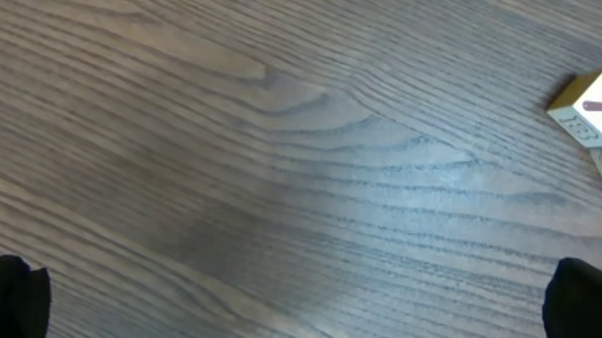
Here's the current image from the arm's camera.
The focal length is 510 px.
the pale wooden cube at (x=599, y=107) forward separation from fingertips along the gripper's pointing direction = 17 cm.
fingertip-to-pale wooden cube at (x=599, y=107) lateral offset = Right by 17 cm.
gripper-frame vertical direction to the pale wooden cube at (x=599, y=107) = Down.
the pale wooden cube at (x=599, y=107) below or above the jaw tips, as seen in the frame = Above.
